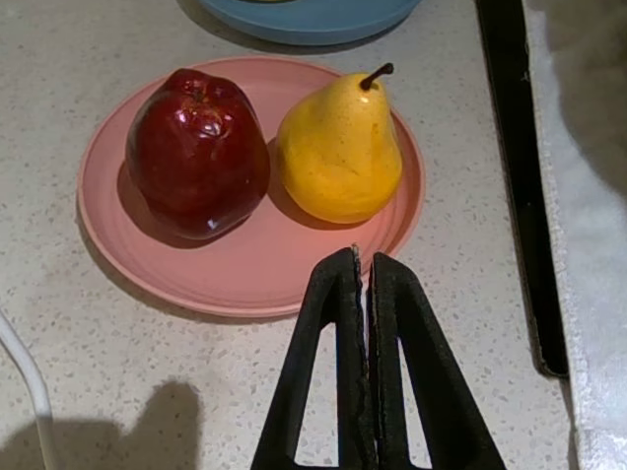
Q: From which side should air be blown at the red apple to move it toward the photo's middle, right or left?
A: left
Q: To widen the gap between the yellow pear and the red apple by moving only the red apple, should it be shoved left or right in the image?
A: left
